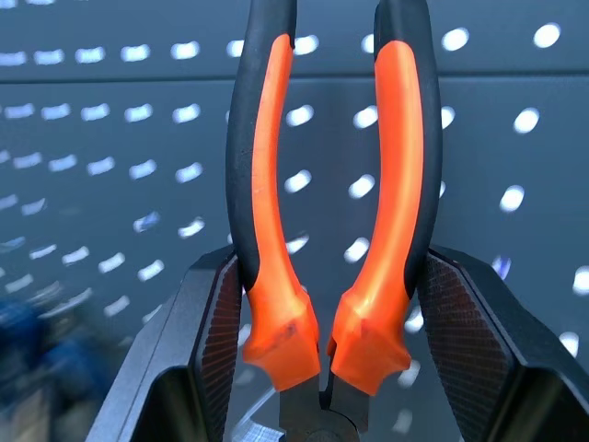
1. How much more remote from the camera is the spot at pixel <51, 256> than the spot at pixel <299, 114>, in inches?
1.9 in
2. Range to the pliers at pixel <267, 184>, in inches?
3.2 in
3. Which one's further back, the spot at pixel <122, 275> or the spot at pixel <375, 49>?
the spot at pixel <122, 275>
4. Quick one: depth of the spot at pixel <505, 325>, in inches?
2.4 in
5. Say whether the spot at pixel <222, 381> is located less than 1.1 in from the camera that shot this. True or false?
false
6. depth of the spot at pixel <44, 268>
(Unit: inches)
7.7 in
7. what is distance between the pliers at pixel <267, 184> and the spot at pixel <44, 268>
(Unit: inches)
6.9 in
